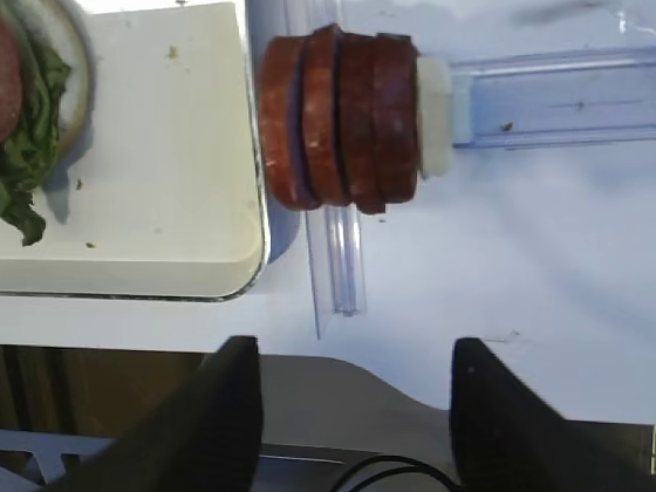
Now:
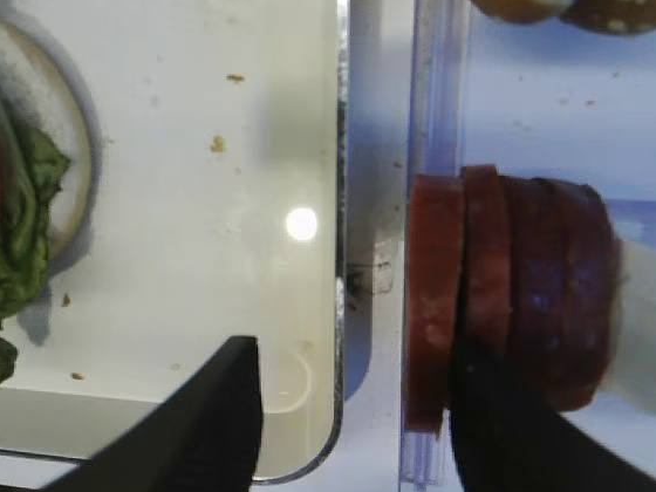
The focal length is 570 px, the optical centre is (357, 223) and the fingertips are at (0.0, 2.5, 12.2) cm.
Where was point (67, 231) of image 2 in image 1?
[72, 123]
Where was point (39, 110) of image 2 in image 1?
[48, 34]
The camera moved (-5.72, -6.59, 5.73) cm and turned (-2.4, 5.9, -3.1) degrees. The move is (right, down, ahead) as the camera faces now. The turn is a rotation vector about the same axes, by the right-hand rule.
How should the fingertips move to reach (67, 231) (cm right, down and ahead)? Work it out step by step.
Match in image 1: (72, 123)
Lens distortion: small
With the camera's turn undone = (72, 123) rotated by (2.4, -5.9, 3.1) degrees = (-2, 73)
Disparity in y = 73 − 231 = -158 px
Pixels from centre = 73 − 223 = -150 px
Depth = (focal length × move down − pixels from centre × move ahead) / disparity = (570 × (-6.59) − (-150) × 5.73) / (-158) = (-3756.3 − (-859.5)) / (-158) = -2896.8 / (-158) = 18.3 cm
Right of the camera = (x − centre x) × depth / focal length = (67 − 357) × 18.3 / 570 = -9.3 cm
Down from the camera = (y − centre y) × depth / focal length = (231 − 223) × 18.3 / 570 = 0.3 cm
From the fingertips = (right, down, depth) − fingertips = (-9.3, 0.3, 18.3) − (0.0, 2.5, 12.2) = (-9.3, -2.2, 6.1) cm
Is that point where the fingertips would close? no
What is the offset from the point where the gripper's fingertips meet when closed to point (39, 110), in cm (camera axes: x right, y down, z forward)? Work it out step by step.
Match in image 1: (48, 34)
Lens distortion: small
With the camera's turn undone = (48, 34) rotated by (2.4, -5.9, 3.1) degrees = (-26, -26)
Disparity in y = -26 − 110 = -136 px
Pixels from centre = -26 − 223 = -249 px
Depth = (focal length × move down − pixels from centre × move ahead) / disparity = (570 × (-6.59) − (-249) × 5.73) / (-136) = (-3756.3 − (-1426.77)) / (-136) = -2329.53 / (-136) = 17.1 cm
Right of the camera = (x − centre x) × depth / focal length = (39 − 357) × 17.1 / 570 = -9.5 cm
Down from the camera = (y − centre y) × depth / focal length = (110 − 223) × 17.1 / 570 = -3.4 cm
From the fingertips = (right, down, depth) − fingertips = (-9.5, -3.4, 17.1) − (0.0, 2.5, 12.2) = (-9.5, -5.9, 4.9) cm
Is that point where the fingertips would close? no
